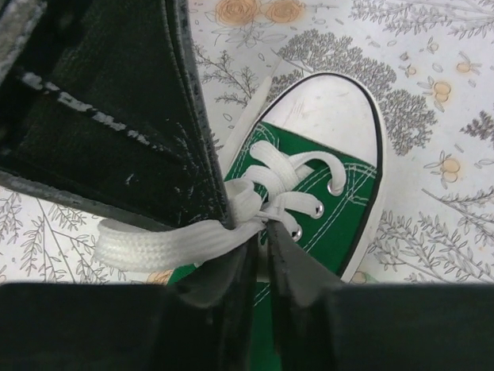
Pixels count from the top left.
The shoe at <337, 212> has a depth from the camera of 18 cm.
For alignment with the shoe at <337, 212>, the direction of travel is right.
